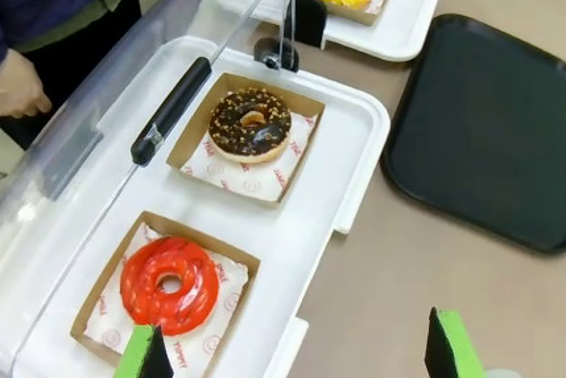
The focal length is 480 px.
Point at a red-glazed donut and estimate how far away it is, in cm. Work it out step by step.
Pixel: (178, 311)
Opposite edges: (125, 266), (215, 303)
Span in the image = √((215 − 125)² + (303 − 266)²) = 97 px
Real span ≈ 8.9 cm
Depth = focal length × real span ÷ span in the image = 480 × 8.9 ÷ 97 = 44.0 cm
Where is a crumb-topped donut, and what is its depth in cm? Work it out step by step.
Pixel: (252, 119)
Opposite edges: (210, 119), (289, 131)
Span in the image = √((289 − 210)² + (131 − 119)²) = 80 px
Real span ≈ 8.9 cm
Depth = focal length × real span ÷ span in the image = 480 × 8.9 ÷ 80 = 53.4 cm
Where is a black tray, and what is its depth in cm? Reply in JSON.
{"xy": [487, 138], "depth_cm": 55.2}
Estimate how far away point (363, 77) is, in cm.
59.9
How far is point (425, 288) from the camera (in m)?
0.46
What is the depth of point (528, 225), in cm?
49.1
